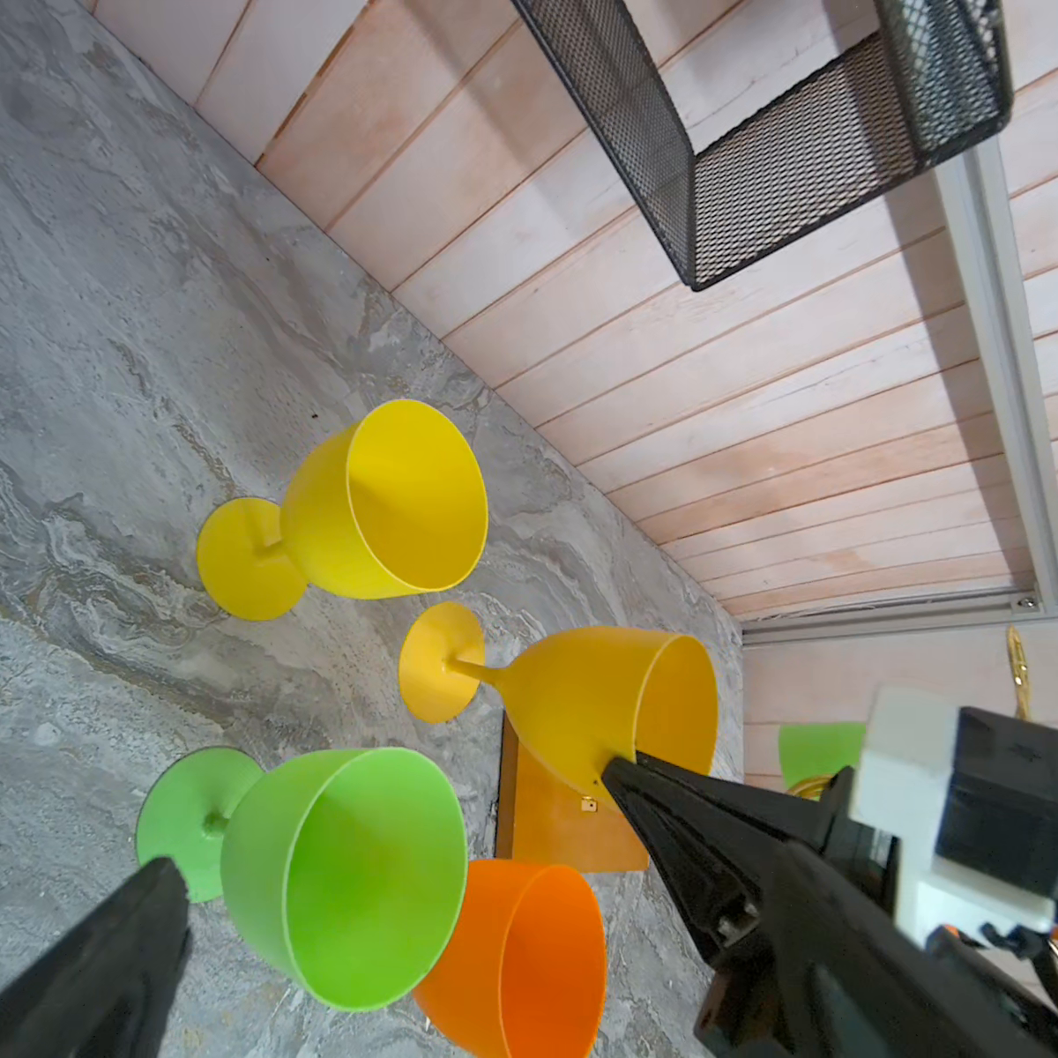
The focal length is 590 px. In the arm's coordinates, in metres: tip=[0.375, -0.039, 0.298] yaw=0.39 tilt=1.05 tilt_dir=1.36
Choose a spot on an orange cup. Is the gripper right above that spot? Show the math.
Orange cup: pixel (495, 997)
Where the gripper would land: (50, 807)
Gap right in the picture ≈ 0.138 m
Gap up in the picture ≈ -0.069 m
Picture right, in the arm's axes = (cos(yaw), sin(yaw)) = (cos(0.39), sin(0.39)) = (0.925, 0.380)
Picture up, in the arm's axes = (-sin(yaw), cos(yaw)) = (-0.380, 0.925)
Move = gap right * picture right + gap up * picture up = 0.138 * (0.925, 0.380) + (-0.069) * (-0.380, 0.925) = (0.154, -0.011) m
Goal = tip + move = (0.375, -0.039) + (0.154, -0.011) = (0.529, -0.050) m
Distance to move = sqrt(0.154^2 + (-0.011)^2) = 0.154 m
Lined up (within 0.02 m)? 0.154 >= 0.02, so no
